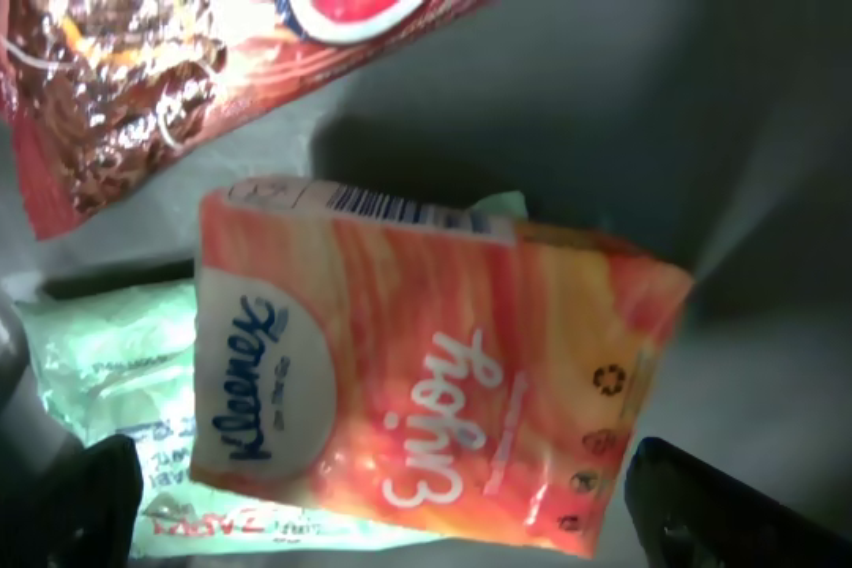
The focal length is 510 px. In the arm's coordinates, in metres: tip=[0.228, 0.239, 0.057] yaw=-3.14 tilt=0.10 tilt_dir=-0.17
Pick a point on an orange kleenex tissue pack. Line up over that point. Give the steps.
Orange kleenex tissue pack: pixel (422, 363)
Spot straight below the gripper: (374, 465)
Gap right in the image ≈ 0.008 m
Gap up in the image ≈ 0.028 m
Image right, in the arm's axes = (cos(yaw), sin(yaw)) = (cos(-3.14), sin(-3.14)) = (-1.000, -0.002)
Image up, in the arm's axes = (-sin(yaw), cos(yaw)) = (0.002, -1.000)
Move = gap right * image right + gap up * image up = 0.008 * (-1.000, -0.002) + 0.028 * (0.002, -1.000) = (-0.008, -0.028) m
Goal = tip + move = (0.228, 0.239) + (-0.008, -0.028) = (0.220, 0.211) m
Distance to move = sqrt((-0.008)^2 + (-0.028)^2) = 0.029 m
Lined up already (within 0.02 m)? 0.029 >= 0.02, so no
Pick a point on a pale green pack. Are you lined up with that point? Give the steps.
Pale green pack: pixel (108, 379)
Spot straight below the gripper: (374, 465)
Gap right in the image ≈ -0.067 m
Gap up in the image ≈ -0.003 m
Image right, in the arm's axes = (cos(yaw), sin(yaw)) = (cos(-3.14), sin(-3.14)) = (-1.000, -0.002)
Image up, in the arm's axes = (-sin(yaw), cos(yaw)) = (0.002, -1.000)
Move = gap right * image right + gap up * image up = -0.067 * (-1.000, -0.002) + (-0.003) * (0.002, -1.000) = (0.067, 0.003) m
Goal = tip + move = (0.228, 0.239) + (0.067, 0.003) = (0.295, 0.242) m
Distance to move = sqrt(0.067^2 + 0.003^2) = 0.067 m
Lined up (within 0.02 m)? 0.067 >= 0.02, so no
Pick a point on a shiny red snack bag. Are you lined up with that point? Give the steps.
Shiny red snack bag: pixel (141, 95)
Spot straight below the gripper: (374, 465)
Gap right in the image ≈ -0.047 m
Gap up in the image ≈ 0.062 m
Image right, in the arm's axes = (cos(yaw), sin(yaw)) = (cos(-3.14), sin(-3.14)) = (-1.000, -0.002)
Image up, in the arm's axes = (-sin(yaw), cos(yaw)) = (0.002, -1.000)
Move = gap right * image right + gap up * image up = -0.047 * (-1.000, -0.002) + 0.062 * (0.002, -1.000) = (0.047, -0.062) m
Goal = tip + move = (0.228, 0.239) + (0.047, -0.062) = (0.275, 0.177) m
Distance to move = sqrt(0.047^2 + (-0.062)^2) = 0.078 m
Lined up (within 0.02 m)? 0.078 >= 0.02, so no
